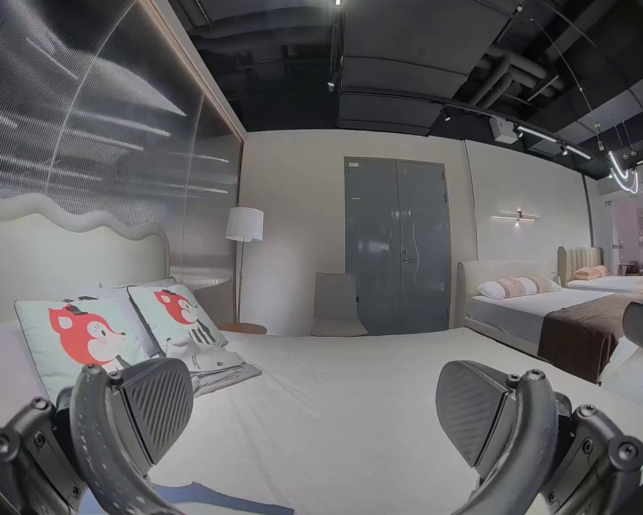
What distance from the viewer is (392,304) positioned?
293.0 centimetres

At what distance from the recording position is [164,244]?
1.372m

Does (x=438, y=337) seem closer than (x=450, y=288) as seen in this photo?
Yes

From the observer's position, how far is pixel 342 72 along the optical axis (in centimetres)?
188.7

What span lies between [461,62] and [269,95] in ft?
8.790

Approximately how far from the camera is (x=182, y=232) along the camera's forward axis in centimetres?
169.4

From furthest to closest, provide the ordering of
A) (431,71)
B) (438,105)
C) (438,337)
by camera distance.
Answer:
1. (438,105)
2. (431,71)
3. (438,337)

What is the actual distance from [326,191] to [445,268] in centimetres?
187.0

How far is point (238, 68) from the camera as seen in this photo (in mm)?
2576

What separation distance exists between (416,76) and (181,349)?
111.99 inches

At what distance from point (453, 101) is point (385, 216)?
168.9 centimetres

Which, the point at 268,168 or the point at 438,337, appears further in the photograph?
the point at 268,168

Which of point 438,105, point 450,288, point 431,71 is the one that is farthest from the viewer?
point 450,288

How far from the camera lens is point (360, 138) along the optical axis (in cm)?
298.0

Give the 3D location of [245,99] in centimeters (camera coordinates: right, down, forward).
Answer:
(-116.0, -242.1, 303.2)

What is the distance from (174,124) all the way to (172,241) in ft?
2.988

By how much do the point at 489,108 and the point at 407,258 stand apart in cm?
306.7

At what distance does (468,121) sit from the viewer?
2.994 metres

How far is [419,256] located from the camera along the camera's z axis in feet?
9.656

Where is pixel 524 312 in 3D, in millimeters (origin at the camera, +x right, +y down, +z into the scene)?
(1852, 523, 1647)

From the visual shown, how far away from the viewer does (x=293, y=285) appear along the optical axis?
9.555 ft

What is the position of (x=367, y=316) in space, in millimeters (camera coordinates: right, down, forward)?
(581, 740, 2922)
